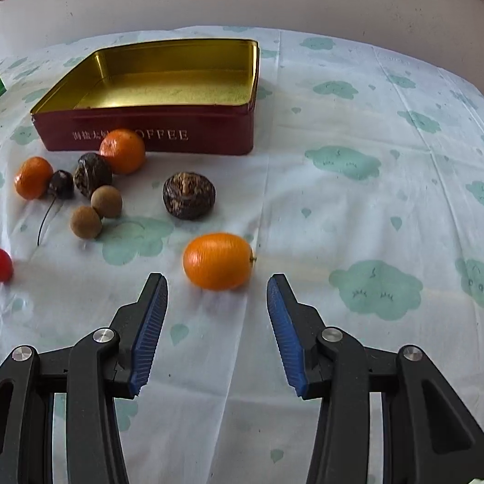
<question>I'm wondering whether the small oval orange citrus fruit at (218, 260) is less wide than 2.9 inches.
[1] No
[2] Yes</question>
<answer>2</answer>
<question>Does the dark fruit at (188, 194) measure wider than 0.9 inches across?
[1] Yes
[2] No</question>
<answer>1</answer>
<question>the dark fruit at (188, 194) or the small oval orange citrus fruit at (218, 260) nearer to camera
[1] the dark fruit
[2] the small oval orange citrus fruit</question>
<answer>2</answer>
